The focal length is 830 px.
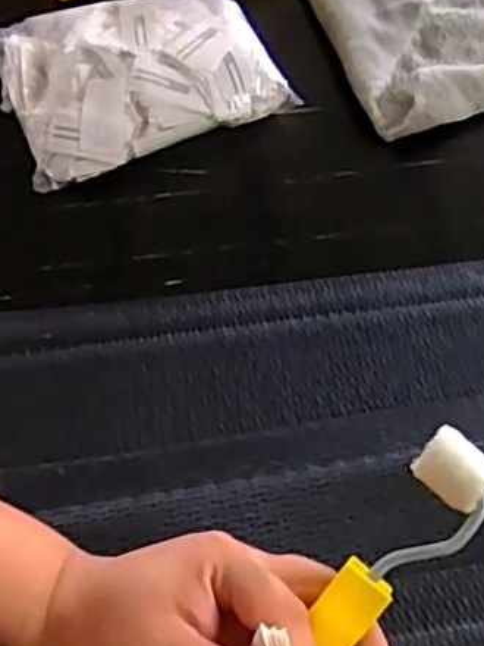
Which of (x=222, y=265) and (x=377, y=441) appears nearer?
(x=377, y=441)

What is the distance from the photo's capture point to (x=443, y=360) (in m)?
0.478

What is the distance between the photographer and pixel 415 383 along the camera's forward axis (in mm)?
471

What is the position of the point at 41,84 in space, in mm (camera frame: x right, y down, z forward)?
(-130, -155, 559)

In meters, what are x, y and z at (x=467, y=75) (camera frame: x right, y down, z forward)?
(0.149, -0.164, 0.552)

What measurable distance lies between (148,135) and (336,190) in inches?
4.94

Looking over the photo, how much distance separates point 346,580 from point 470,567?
10.0cm

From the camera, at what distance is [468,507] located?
34.4 centimetres

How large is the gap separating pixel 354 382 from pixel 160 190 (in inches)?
7.31

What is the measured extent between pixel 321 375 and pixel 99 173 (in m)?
0.198

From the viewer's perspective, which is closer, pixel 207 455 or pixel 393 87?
pixel 207 455

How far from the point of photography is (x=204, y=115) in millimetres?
541

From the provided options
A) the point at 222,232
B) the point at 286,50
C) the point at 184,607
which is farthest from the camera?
the point at 286,50

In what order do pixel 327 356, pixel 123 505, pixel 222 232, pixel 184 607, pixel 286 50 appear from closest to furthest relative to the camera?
pixel 184 607 → pixel 123 505 → pixel 327 356 → pixel 222 232 → pixel 286 50

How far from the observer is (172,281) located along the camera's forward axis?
1.708 ft

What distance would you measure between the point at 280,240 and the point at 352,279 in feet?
0.181

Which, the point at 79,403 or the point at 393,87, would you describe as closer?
the point at 79,403

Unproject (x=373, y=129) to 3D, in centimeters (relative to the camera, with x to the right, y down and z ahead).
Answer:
(8.9, -13.0, 56.5)

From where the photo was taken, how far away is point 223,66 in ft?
1.800

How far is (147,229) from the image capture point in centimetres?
53.8

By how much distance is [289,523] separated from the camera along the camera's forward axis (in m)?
0.430

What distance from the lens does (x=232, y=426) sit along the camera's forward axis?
18.13 inches

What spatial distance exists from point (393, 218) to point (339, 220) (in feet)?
0.115
